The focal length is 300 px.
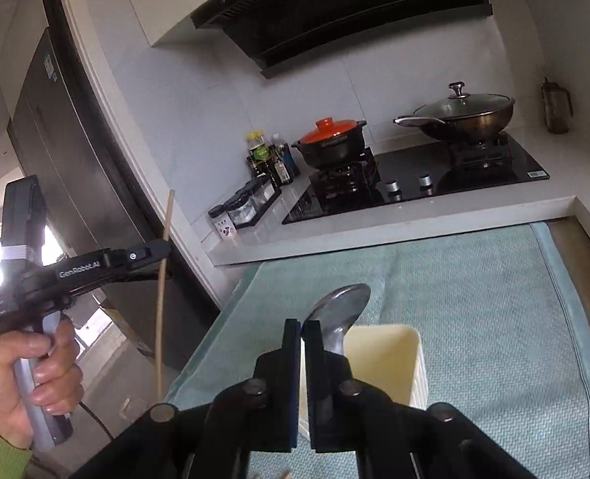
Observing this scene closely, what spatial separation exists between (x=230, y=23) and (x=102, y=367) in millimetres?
2965

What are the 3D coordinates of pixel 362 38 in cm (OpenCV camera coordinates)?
(24.0, -73.2, 88.3)

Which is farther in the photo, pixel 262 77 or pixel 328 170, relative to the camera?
pixel 262 77

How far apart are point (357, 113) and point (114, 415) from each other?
2.51m

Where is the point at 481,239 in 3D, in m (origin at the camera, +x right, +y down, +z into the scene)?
(0.396, -0.002, 0.543)

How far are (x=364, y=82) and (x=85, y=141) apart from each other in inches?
40.43

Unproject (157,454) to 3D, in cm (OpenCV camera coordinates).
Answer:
(-3.4, 5.2, 5.3)

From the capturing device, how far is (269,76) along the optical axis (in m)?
1.04

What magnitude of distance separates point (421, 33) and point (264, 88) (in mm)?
686

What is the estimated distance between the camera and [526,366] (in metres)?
0.30

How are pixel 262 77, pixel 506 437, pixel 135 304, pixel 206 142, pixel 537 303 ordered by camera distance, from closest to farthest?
pixel 506 437
pixel 537 303
pixel 206 142
pixel 262 77
pixel 135 304

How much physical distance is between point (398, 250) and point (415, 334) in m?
0.36

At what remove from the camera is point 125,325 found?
5.615ft

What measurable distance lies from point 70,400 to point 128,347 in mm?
2750

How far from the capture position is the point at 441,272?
0.53 metres

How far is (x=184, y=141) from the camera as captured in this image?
917mm

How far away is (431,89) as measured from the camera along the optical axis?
922 millimetres

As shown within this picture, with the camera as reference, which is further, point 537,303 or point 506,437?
point 537,303

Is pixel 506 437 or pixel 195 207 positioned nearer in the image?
pixel 506 437

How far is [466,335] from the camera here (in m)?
0.40

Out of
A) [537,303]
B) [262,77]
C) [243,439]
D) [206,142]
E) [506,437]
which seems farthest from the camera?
[262,77]

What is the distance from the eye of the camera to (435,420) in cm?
6.3

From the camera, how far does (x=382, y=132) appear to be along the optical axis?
1.09m
